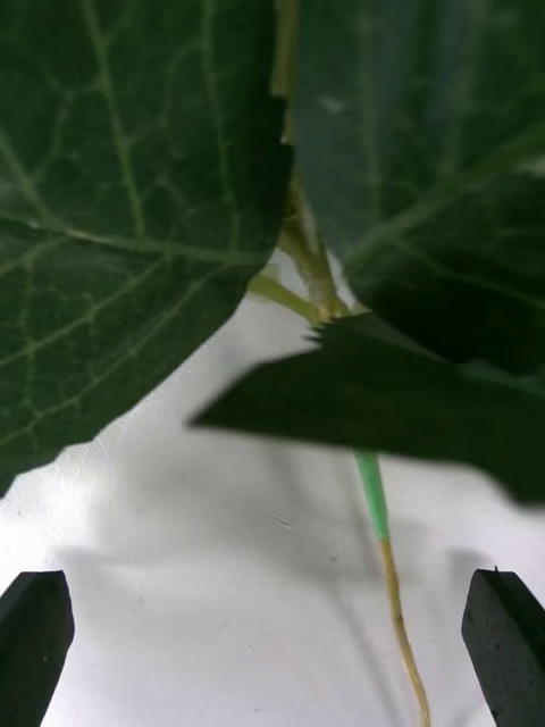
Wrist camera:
> Which is closer: the spot at pixel x=528, y=678, the spot at pixel x=56, y=475?
The spot at pixel x=528, y=678.
> Does the spot at pixel x=365, y=475 lie farther from the camera than the spot at pixel x=103, y=644?
No.
> From this vantage point, how far off is the spot at pixel x=359, y=702?
13.4 centimeters.
